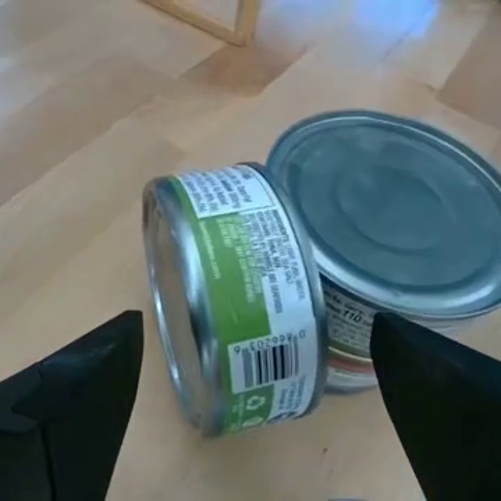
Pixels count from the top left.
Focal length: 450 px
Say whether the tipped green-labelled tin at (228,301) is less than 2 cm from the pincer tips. yep
